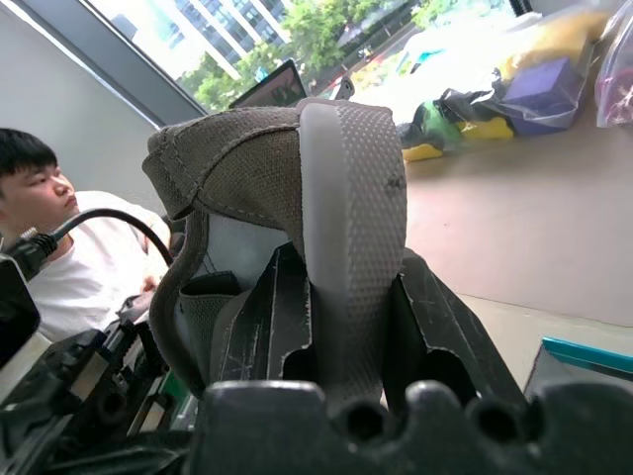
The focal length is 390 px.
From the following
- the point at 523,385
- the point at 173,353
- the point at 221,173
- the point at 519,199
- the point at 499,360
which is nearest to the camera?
the point at 499,360

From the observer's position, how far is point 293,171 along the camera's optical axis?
0.081 m

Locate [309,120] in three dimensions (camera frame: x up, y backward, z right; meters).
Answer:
(0.021, -0.072, -0.001)

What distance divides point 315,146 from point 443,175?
425 millimetres

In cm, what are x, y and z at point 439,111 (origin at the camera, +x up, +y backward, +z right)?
(14.6, -45.0, 14.6)

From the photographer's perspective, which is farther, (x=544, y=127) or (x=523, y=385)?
(x=544, y=127)

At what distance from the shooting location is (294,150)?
0.081 meters

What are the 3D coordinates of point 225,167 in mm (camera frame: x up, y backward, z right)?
(16, -92, -21)

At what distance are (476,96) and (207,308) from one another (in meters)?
0.382

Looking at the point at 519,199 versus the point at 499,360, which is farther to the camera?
the point at 519,199

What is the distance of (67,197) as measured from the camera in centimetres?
93.7

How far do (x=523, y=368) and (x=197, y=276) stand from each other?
9.61 inches

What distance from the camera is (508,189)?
14.90 inches

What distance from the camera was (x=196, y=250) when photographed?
122mm

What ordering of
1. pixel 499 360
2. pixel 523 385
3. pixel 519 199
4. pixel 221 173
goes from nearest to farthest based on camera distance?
pixel 499 360 < pixel 221 173 < pixel 523 385 < pixel 519 199

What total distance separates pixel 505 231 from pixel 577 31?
20.6 centimetres

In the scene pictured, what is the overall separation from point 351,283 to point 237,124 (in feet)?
0.161

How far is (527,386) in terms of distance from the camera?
0.258 m

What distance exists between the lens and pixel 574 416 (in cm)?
5.6

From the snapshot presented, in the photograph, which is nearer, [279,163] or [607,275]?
[279,163]

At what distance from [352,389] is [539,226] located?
31.8 cm

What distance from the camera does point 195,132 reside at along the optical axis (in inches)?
3.85

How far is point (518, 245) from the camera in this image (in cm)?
33.2
